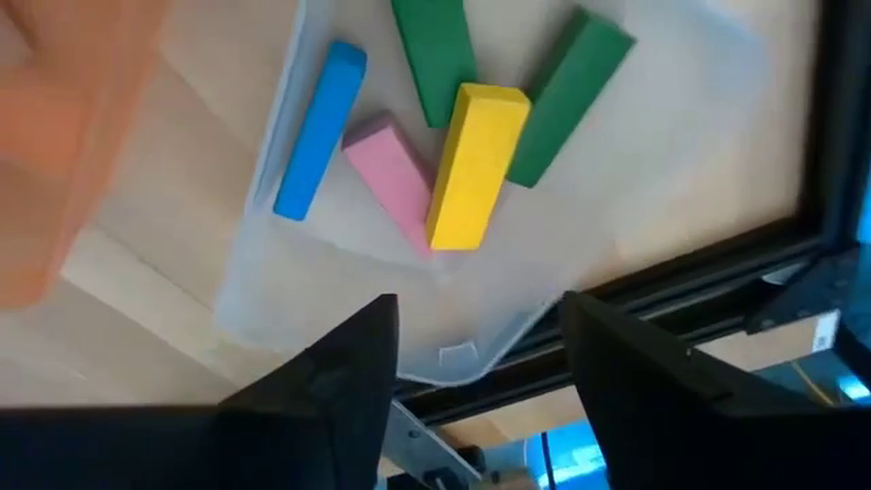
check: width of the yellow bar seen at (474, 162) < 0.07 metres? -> Yes.
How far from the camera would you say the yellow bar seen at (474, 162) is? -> 18.3 centimetres.
